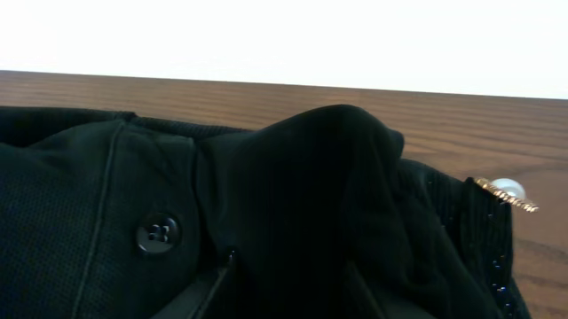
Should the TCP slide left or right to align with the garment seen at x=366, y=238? The answer is right.
